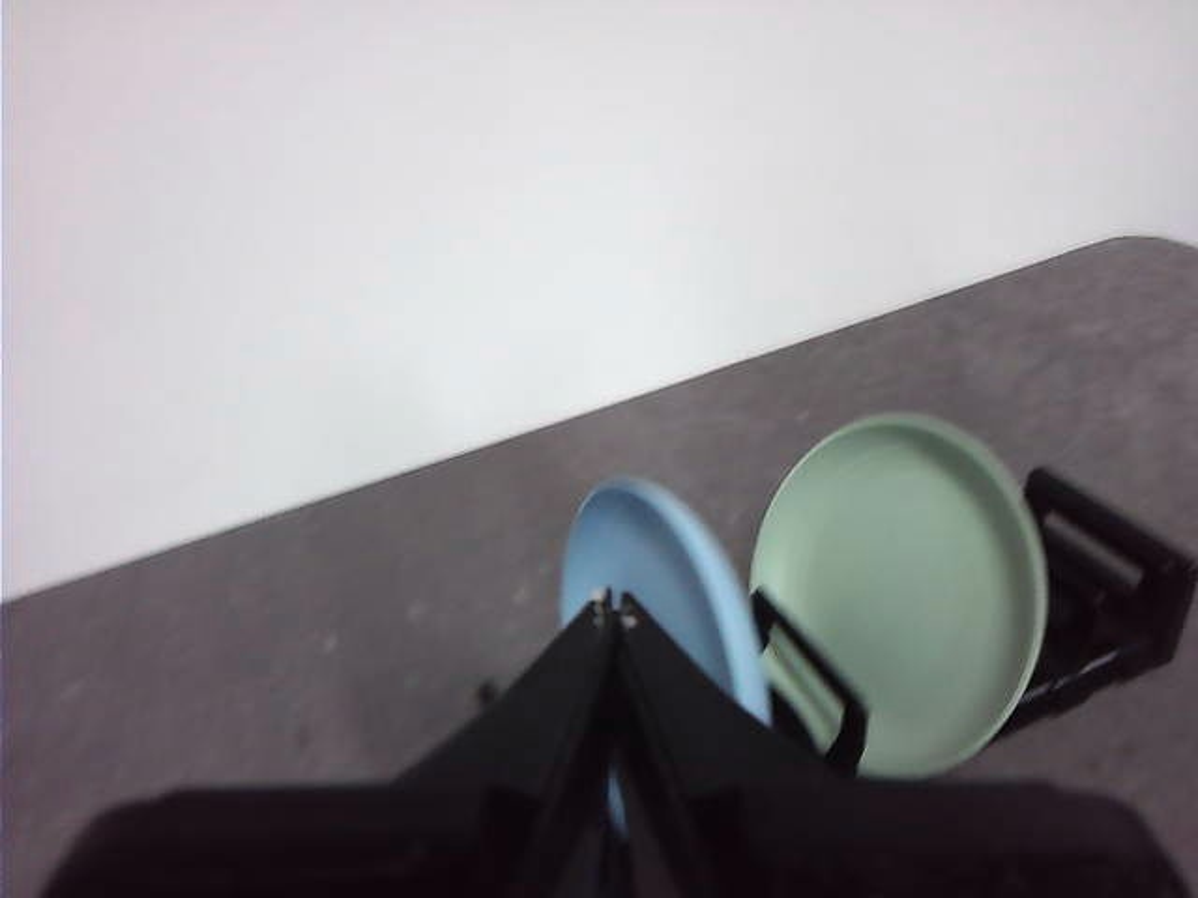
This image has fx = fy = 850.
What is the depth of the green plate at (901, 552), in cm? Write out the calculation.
Actual span ≈ 19.8 cm
Opposite edges: (828, 438), (997, 728)
Span in the image = √((997 − 828)² + (728 − 438)²) = 336 px
Distance = focal length × actual span ÷ span in the image = 850 × 19.8 ÷ 336 = 50.1 cm
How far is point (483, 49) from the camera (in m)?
0.671
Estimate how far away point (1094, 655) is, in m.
0.507
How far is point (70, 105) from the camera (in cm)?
59.0
